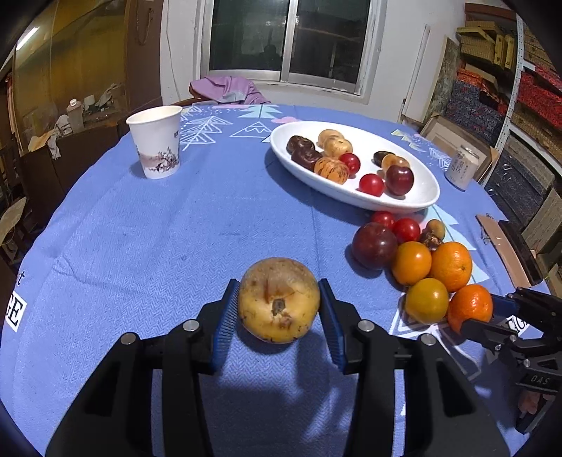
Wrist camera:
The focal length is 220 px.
distance camera the blotchy yellow-brown round fruit at pixel 279,299
Answer in cm. No need to be exact. Don't use digits.
=> ten centimetres
How far is it from the paper cup at pixel 156,142 over to the blotchy yellow-brown round fruit at pixel 279,299? Answer in cm. No need to be exact. Don't use digits.
=> twenty-three centimetres
How far from the blue patterned tablecloth at pixel 158,246 is the point at 423,106? Answer in cm. No need to be exact. Don't use digits.
=> one hundred eighty-three centimetres
Please tell me whether the paper cup at pixel 156,142 or the blue patterned tablecloth at pixel 158,246 is farther from the camera.
=> the paper cup
Estimate depth: the point at 115,142. Answer in cm. No need to be exact. Don't use digits.
=> seventy-one centimetres
Work out whether the point at 112,306 or the point at 389,235 is the more distant one.
=> the point at 389,235
